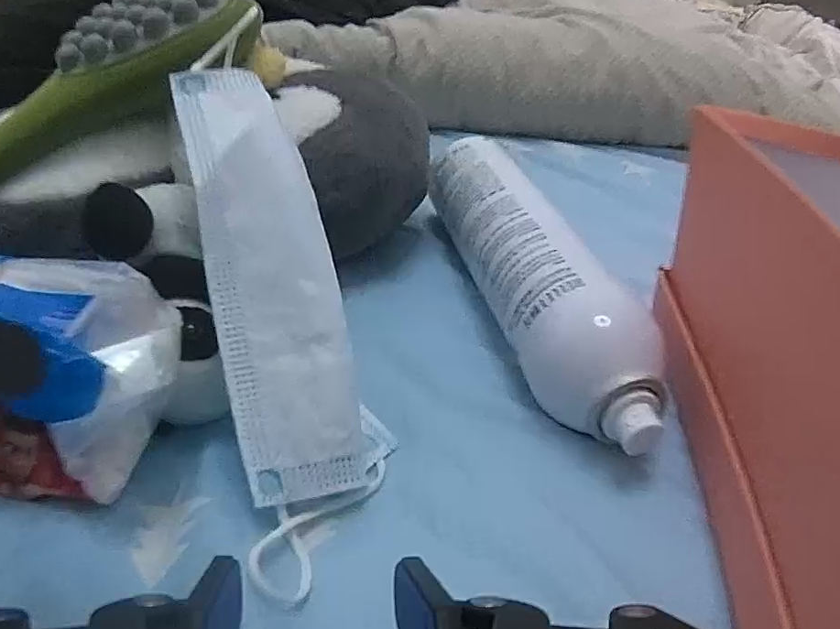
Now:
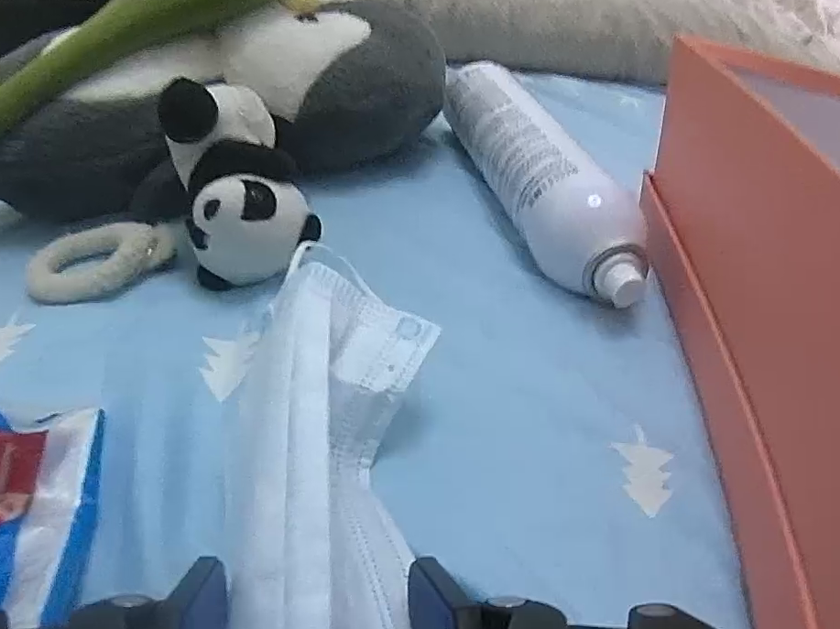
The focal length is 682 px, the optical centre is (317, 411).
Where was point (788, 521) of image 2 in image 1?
out of view
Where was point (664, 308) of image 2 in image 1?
[682, 441]
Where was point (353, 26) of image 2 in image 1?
[320, 103]
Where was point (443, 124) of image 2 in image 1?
[429, 208]
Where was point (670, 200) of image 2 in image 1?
[688, 304]
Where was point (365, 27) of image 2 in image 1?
[335, 104]
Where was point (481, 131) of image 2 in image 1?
[471, 224]
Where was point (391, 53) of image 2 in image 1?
[365, 135]
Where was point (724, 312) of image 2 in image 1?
[757, 469]
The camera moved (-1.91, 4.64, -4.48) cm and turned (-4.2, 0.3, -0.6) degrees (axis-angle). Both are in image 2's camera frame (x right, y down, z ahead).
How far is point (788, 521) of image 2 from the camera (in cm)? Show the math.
Same point in image 1: out of view, so can't triangulate
Depth by eye ≈ 16.9 cm
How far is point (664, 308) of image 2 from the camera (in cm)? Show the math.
Same point in image 1: (682, 441)
Lens distortion: too large to triangulate
Depth by eye ≈ 30.1 cm
